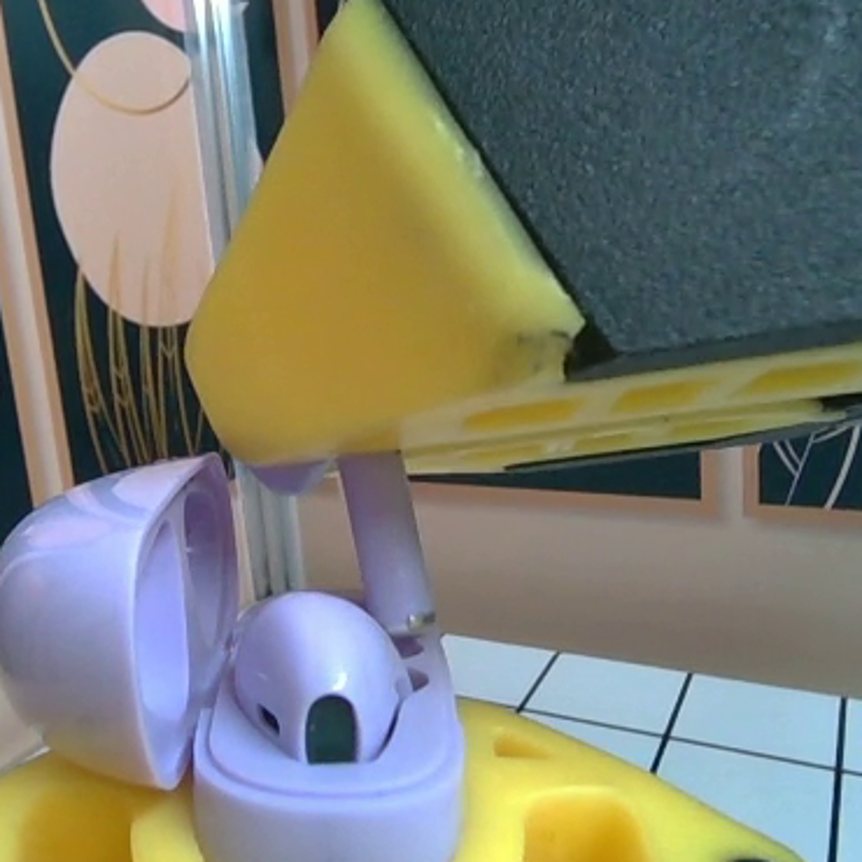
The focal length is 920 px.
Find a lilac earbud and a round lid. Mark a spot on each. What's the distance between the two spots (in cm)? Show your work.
Lilac earbud: at (320, 679), depth ≈ 6.4 cm
Round lid: at (115, 592), depth ≈ 6.4 cm
Difference in the image plane ≈ 1.6 cm
Depth difference = 6.4 - 6.4 = 0.0 cm
Straight-line distance = √(difference in the image plane² + depth difference²) = √(1.6² + 0.0²) = 1.6 cm
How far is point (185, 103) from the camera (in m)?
0.839
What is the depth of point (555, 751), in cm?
7.6
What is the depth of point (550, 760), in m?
0.074
